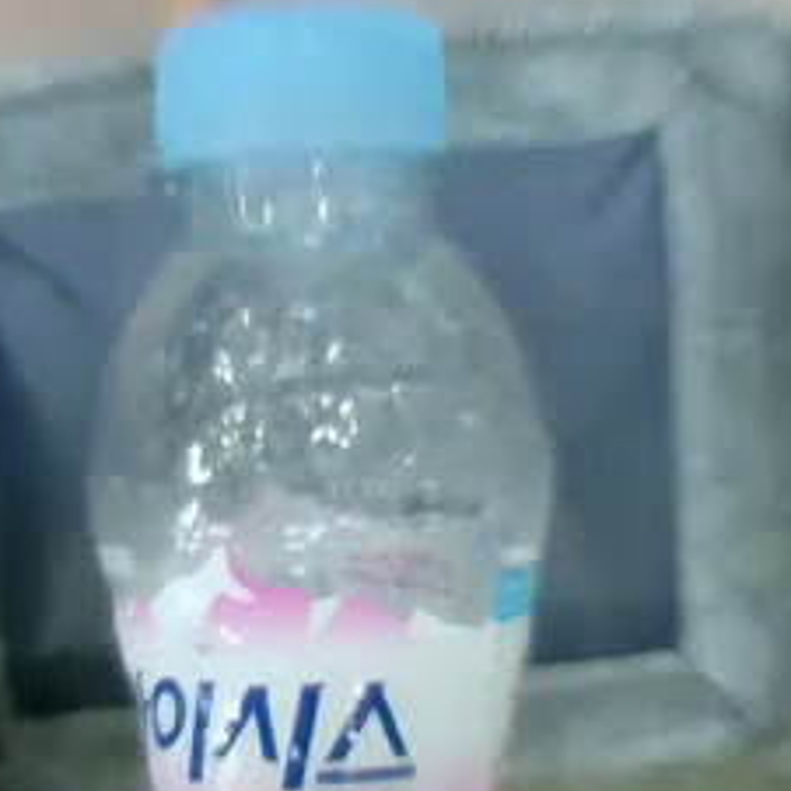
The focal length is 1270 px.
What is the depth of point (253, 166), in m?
0.115
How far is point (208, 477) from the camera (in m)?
0.110
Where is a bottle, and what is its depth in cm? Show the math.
Location: (323, 460)
Opposite edges: (120, 637), (526, 637)
Size in the image = 526 − 120 = 406 px
Actual size ≈ 3.8 cm
Distance = focal length × actual size / size in the image = 1270 × 3.8 / 406 = 11.9 cm
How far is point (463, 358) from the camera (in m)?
0.113
